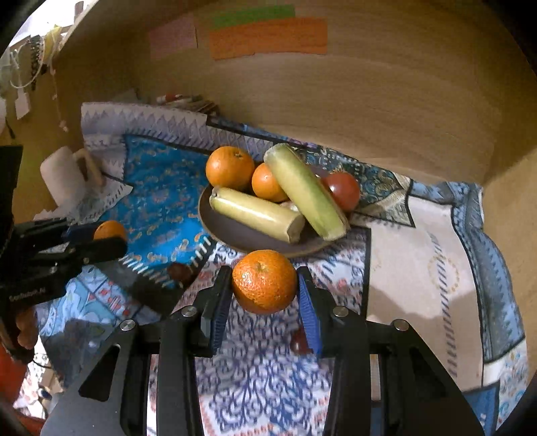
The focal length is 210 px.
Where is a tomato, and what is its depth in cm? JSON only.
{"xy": [344, 186], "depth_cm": 20.9}
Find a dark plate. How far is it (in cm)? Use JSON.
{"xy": [224, 229], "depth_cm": 22.8}
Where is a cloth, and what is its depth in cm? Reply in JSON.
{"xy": [416, 258], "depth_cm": 19.0}
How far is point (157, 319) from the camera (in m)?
0.16
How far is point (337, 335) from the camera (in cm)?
6.6
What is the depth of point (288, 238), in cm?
19.7
